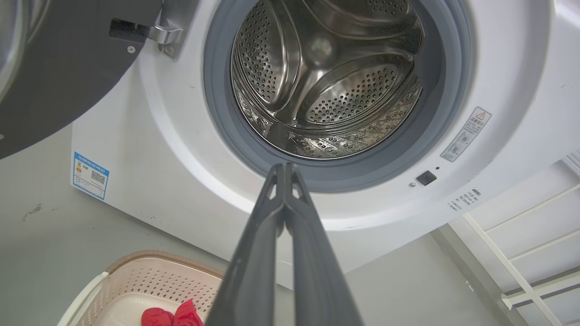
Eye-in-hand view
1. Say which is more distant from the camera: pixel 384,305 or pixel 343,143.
For pixel 384,305 versus pixel 343,143, the deeper object is pixel 384,305.
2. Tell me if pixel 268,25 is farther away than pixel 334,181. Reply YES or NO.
YES
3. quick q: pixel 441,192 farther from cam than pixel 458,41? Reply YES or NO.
YES
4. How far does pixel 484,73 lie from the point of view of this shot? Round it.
From the lens, pixel 484,73 is about 26 cm away.
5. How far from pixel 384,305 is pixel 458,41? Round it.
A string stretched from pixel 458,41 to pixel 384,305 would measure 91 cm.
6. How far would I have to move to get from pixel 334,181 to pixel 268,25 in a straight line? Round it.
Pixel 334,181 and pixel 268,25 sit about 48 cm from each other.
